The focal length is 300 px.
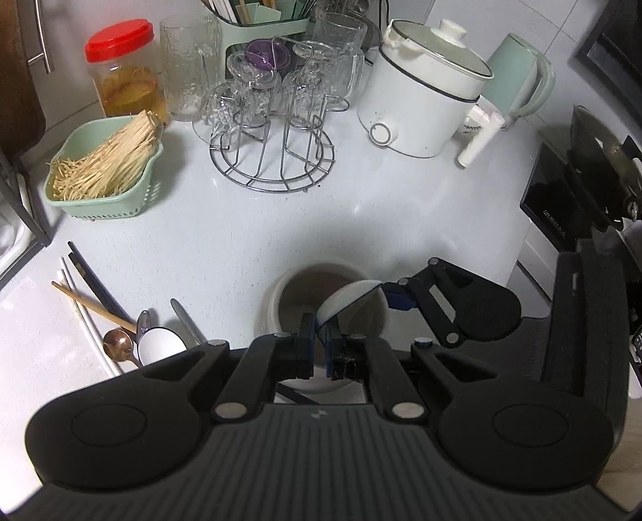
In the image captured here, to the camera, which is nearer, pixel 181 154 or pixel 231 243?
pixel 231 243

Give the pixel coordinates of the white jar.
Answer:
(276, 296)

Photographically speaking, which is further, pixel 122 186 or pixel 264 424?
pixel 122 186

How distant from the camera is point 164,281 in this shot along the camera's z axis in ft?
0.898

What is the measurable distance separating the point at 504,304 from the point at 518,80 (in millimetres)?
660

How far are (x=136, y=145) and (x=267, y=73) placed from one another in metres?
0.162

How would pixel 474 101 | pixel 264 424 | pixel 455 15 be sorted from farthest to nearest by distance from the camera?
pixel 455 15 > pixel 474 101 > pixel 264 424

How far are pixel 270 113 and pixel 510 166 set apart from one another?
0.516m

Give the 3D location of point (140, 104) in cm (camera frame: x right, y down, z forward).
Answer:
(-22.8, -18.8, 29.7)

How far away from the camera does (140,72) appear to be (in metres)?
0.274

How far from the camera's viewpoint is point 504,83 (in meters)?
0.534

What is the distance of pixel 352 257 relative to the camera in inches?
13.29

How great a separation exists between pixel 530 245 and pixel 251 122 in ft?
1.612

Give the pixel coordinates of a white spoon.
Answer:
(345,300)

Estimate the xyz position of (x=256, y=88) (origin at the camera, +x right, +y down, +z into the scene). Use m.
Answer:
(-0.074, -0.189, 0.305)

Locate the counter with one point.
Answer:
(224, 224)

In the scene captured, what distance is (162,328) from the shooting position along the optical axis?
0.727 feet

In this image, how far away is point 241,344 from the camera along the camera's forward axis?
0.865 ft

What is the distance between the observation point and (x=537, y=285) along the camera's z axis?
1.512ft

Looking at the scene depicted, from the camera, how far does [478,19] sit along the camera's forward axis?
0.649m
